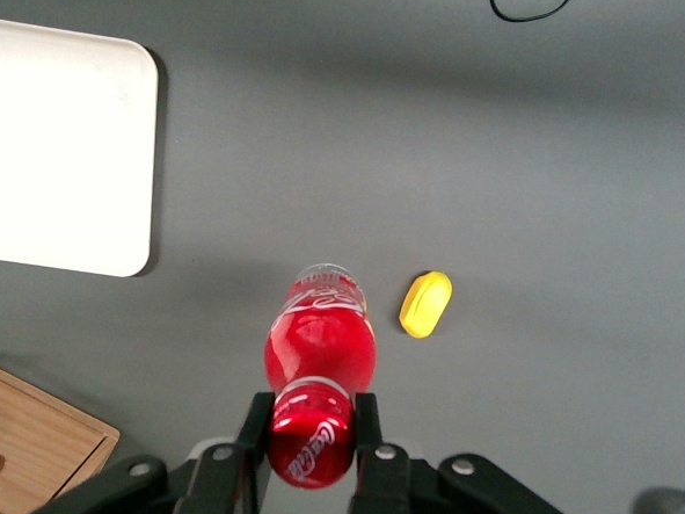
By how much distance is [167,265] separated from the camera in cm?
53.8

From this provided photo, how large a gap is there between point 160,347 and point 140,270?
101mm

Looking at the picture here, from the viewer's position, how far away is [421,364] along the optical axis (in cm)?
57.3

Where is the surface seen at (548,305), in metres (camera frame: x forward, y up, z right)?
(0.560, -0.061, 0.258)

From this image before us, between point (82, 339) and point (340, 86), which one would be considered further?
point (82, 339)

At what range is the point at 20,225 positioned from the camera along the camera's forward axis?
0.52 meters

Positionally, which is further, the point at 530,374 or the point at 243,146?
the point at 530,374

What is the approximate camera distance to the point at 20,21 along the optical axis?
0.48m

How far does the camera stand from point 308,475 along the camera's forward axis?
0.413 feet

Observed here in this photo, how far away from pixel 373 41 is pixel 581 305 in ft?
1.33

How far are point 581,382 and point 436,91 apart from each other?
416 millimetres

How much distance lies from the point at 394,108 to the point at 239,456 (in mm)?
459

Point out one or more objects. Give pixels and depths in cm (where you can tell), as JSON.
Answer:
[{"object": "big flat cream tray", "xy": [48, 147], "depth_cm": 50.4}, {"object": "light brown wooden cabinet", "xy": [19, 455], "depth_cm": 47.4}, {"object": "small shiny red coke bottle", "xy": [317, 369]}, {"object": "dark grey table", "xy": [540, 160], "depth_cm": 52.1}]

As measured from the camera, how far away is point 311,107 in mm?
502

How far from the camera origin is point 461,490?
0.313ft

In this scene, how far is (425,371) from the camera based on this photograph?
575 millimetres

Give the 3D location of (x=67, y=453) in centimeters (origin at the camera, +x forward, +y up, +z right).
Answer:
(50.9, -23.0, -32.2)
